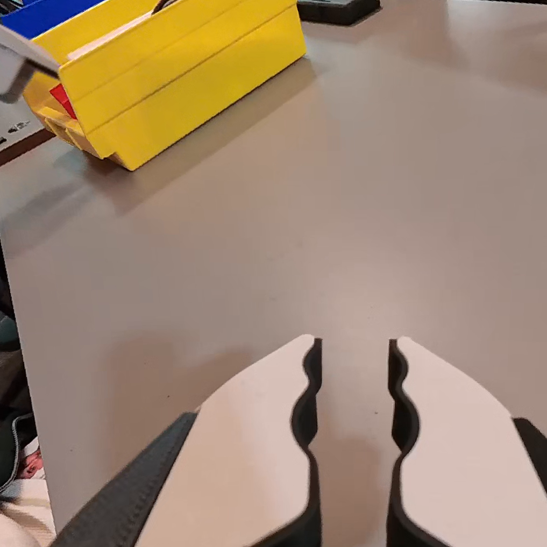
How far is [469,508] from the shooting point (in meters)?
0.06

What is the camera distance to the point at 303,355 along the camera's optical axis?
115mm

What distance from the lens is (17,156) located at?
29.54 inches

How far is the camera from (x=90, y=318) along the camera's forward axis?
35.6 cm

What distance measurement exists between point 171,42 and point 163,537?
0.52m

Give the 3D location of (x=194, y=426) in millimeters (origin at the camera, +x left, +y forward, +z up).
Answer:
(16, 91, -33)

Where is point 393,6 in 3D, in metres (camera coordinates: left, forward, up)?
(-0.165, 0.628, 0.335)

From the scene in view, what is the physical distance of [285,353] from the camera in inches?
4.59

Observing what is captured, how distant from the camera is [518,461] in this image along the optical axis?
0.233ft

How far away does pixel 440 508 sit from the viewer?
63 millimetres

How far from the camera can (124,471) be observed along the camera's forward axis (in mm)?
81

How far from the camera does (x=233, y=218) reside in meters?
0.39

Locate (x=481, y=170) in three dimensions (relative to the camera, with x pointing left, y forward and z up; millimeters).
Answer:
(-148, 306, 71)
